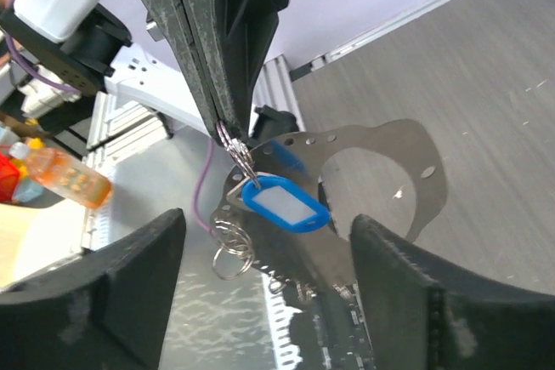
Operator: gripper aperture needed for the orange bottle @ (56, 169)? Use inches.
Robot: about 2.9 inches
